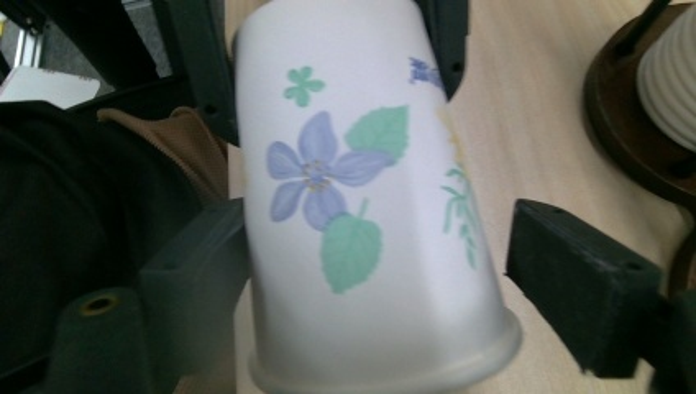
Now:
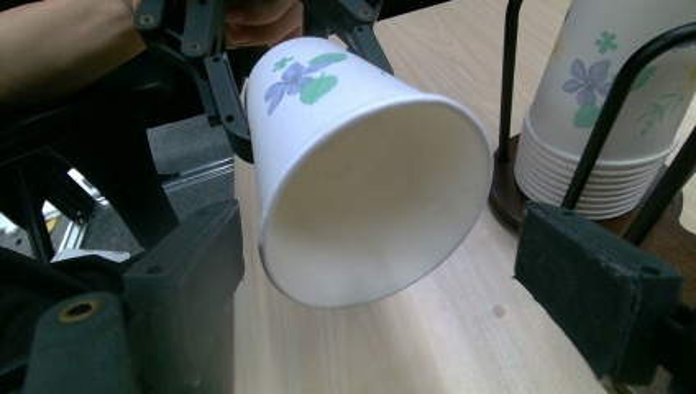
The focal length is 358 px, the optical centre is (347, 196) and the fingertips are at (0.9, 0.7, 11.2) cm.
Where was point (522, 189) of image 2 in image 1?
[644, 102]
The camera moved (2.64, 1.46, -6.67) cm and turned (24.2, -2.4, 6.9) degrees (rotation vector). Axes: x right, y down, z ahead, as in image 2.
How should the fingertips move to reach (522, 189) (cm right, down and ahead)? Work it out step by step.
Same point in image 1: (644, 102)
Lens distortion: small
With the camera's turn undone = (644, 102) rotated by (-24.2, 2.4, -6.9) degrees = (653, 219)
Shift in x = 653 - 522 = 131 px
Pixels from centre = 653 - 347 = 306 px
Depth = (focal length × move right - pixels from centre × move ahead) / shift = (358 × 2.64 - 306 × (-6.67)) / 131 = (945.12 - (-2041.02)) / 131 = 2986.14 / 131 = 22.8 cm
Right of the camera = (x - centre x) × depth / focal length = (522 - 347) × 22.8 / 358 = 11.1 cm
Down from the camera = (y - centre y) × depth / focal length = (189 - 196) × 22.8 / 358 = -0.4 cm
Offset = (right, down, depth) - fingertips = (11.1, -0.4, 22.8) - (0.9, 0.7, 11.2) = (10.2, -1.1, 11.6) cm
Between the fingers? no
